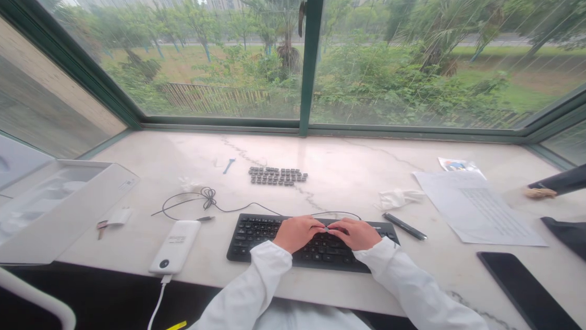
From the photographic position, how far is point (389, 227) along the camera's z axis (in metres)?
0.451

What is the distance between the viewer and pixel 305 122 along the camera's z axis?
28.69 inches

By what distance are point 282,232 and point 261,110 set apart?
6.904 meters

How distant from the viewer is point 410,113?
3.847 meters

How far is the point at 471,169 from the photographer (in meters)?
0.645

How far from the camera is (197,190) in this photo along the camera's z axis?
1.777 feet

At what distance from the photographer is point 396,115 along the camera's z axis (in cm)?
397.1

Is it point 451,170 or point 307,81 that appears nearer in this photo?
point 307,81

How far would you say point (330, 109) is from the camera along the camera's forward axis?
447.7 cm

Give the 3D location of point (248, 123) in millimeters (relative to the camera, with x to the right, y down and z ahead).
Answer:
(-291, -350, 1020)

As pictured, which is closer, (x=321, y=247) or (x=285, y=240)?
(x=285, y=240)

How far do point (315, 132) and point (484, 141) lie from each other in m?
0.775

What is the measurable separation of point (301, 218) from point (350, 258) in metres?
0.168

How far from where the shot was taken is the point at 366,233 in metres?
0.358

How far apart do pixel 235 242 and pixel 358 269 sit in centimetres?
30.7

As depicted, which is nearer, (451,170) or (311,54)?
(311,54)

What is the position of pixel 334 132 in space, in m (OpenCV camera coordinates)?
(0.199, -0.212, 0.801)

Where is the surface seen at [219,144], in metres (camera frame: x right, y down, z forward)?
(-0.363, -0.133, 0.773)

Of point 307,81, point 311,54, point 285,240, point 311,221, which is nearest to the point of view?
point 285,240

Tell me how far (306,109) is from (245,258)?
67.9cm

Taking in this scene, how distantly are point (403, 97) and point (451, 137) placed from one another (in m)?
3.963

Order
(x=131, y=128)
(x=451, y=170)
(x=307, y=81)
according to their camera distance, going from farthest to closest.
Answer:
(x=131, y=128) → (x=451, y=170) → (x=307, y=81)

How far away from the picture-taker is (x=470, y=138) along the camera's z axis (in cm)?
79.5
